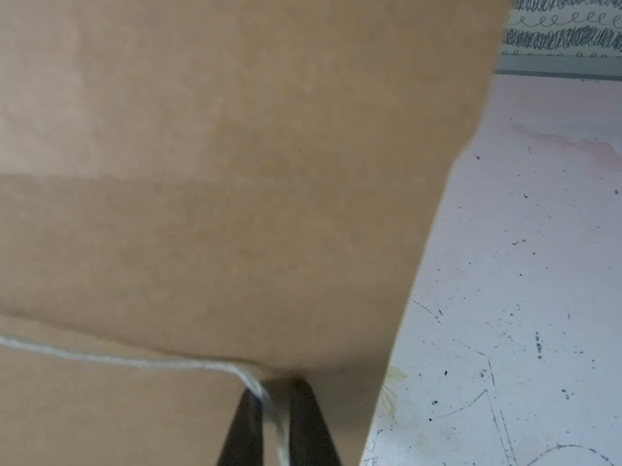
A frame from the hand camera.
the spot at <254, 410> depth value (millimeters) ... 88
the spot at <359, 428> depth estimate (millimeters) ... 111
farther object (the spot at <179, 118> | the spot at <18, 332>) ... spot at <18, 332>
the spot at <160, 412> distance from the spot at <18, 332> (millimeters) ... 37
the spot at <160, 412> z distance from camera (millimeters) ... 102
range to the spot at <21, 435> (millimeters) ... 103
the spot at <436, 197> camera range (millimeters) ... 71
